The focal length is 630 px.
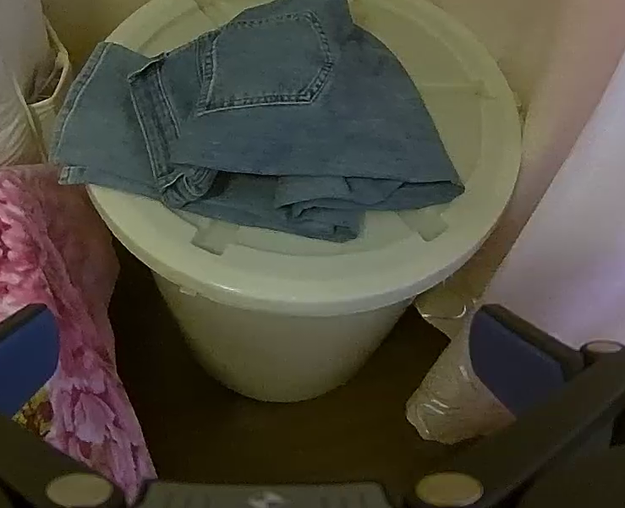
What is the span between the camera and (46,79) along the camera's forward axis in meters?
0.713

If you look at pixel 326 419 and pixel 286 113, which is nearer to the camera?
pixel 286 113

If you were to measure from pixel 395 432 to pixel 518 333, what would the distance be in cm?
95.1

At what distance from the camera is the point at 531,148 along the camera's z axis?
25.40 inches

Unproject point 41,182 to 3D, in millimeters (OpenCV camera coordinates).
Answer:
(-315, -78, 687)

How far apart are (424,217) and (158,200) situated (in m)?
0.256

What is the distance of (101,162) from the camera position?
0.600 metres

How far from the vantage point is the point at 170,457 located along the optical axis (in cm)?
97.2

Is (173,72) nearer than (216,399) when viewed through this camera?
Yes

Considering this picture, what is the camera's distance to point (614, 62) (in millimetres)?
489

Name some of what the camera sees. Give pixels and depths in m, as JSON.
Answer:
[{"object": "white bin", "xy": [479, 160], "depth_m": 0.646}]

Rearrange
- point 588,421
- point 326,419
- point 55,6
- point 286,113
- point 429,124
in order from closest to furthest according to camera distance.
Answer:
point 588,421
point 286,113
point 429,124
point 55,6
point 326,419

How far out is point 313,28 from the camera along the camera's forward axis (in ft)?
1.902

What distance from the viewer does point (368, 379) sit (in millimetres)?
1060

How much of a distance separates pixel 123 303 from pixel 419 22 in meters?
0.696

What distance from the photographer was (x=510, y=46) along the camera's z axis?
2.269ft

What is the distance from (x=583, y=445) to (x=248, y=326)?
68.2 cm

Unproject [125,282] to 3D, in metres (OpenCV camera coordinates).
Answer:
(-0.332, 0.056, 1.099)
